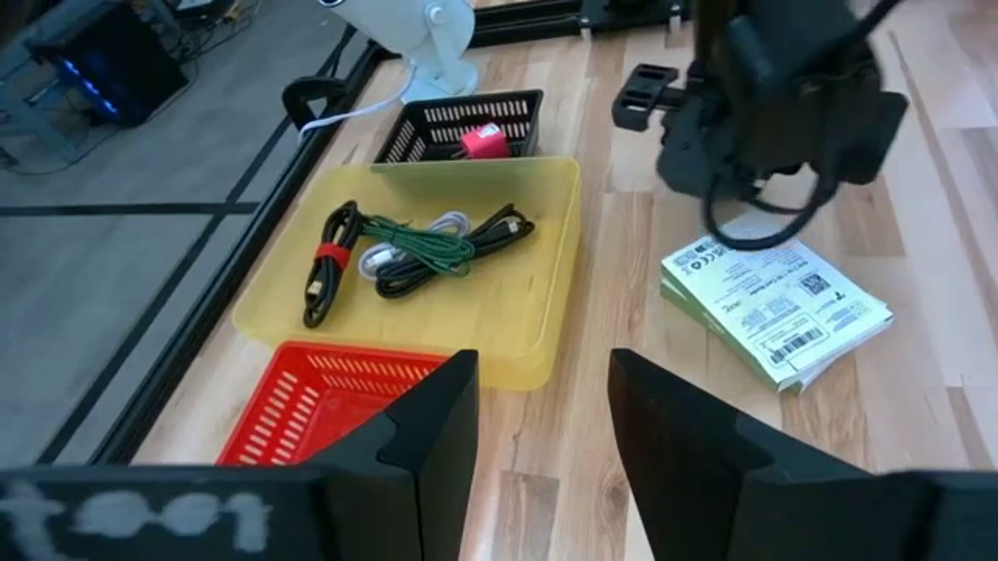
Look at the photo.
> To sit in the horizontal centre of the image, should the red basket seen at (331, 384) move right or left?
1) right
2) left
1) right
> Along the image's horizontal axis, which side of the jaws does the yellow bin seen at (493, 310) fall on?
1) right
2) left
2) left
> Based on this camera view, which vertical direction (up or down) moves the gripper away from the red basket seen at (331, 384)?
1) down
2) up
2) up
